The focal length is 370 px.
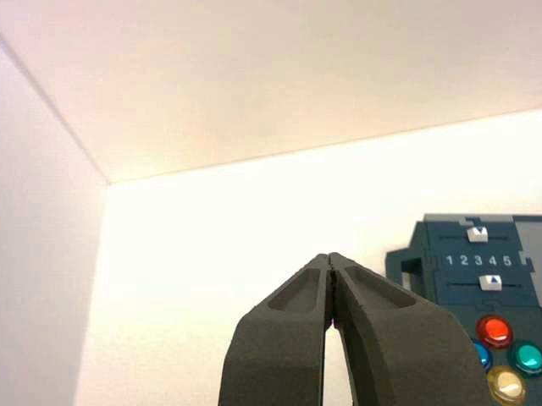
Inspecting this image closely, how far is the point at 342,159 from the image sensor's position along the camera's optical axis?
588 millimetres

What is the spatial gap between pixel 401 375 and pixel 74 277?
1.676 feet

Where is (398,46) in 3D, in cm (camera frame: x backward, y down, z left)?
(-48.3, -21.3, -17.3)

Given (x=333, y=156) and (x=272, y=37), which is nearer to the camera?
(x=272, y=37)

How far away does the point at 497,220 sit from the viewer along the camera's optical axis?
1.283 ft

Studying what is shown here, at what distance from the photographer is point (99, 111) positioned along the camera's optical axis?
1.724ft

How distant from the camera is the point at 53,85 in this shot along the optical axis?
494 millimetres

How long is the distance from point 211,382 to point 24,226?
0.273m

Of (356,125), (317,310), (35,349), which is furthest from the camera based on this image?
(356,125)

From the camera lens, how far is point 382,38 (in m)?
0.474

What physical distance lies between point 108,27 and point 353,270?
1.488 feet

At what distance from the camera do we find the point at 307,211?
54.0 centimetres

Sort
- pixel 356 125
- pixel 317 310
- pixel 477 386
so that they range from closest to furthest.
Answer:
pixel 477 386 < pixel 317 310 < pixel 356 125

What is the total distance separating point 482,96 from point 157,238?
0.551m

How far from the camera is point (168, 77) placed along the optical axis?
0.495m

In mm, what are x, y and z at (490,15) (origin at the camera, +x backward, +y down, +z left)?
(-459, -249, -291)

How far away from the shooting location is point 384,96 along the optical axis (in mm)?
543

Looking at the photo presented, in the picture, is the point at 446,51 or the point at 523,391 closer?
the point at 523,391

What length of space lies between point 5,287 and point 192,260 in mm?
204

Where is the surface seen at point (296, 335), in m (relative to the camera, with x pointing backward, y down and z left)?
(-0.077, 0.028, -0.006)

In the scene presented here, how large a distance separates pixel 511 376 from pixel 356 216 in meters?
0.274

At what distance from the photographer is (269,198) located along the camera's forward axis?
0.564 meters

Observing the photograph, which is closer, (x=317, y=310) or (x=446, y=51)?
(x=317, y=310)
